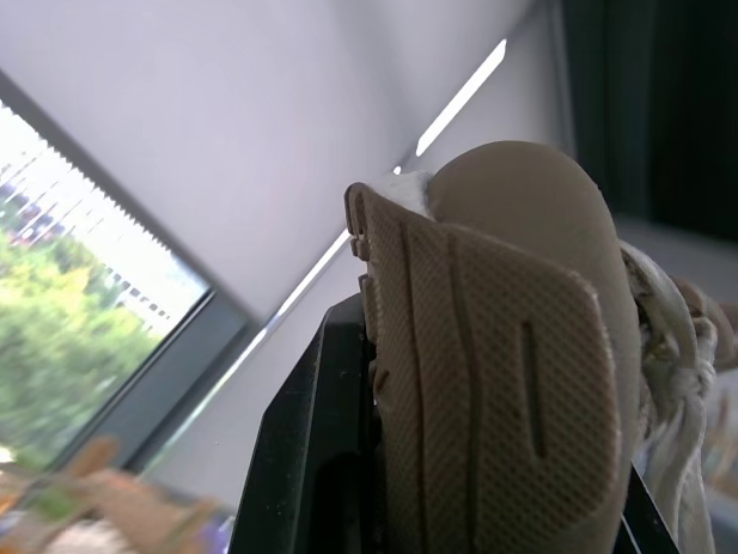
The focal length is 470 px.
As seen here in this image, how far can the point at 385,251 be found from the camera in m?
0.06

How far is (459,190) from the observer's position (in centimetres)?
7.1

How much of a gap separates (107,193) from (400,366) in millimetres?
1044

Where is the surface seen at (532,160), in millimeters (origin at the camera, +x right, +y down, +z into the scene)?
(25, -18, 72)

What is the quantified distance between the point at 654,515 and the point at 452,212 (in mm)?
52

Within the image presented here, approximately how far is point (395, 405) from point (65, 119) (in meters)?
1.00

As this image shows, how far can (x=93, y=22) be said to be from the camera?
0.81 meters

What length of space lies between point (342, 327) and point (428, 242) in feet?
0.07

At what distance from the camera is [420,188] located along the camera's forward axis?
0.07 metres

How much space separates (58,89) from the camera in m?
0.82

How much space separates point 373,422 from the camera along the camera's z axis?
0.210 ft

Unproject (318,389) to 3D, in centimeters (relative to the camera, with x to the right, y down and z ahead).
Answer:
(-0.7, 1.6, 6.6)

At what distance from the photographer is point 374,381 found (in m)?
0.06

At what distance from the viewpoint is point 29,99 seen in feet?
2.71

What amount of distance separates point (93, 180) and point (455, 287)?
1045mm

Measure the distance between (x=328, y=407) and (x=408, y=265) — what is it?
0.02 m

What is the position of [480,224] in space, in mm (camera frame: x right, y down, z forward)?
(15, -7, 65)

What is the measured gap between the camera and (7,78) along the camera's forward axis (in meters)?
0.80
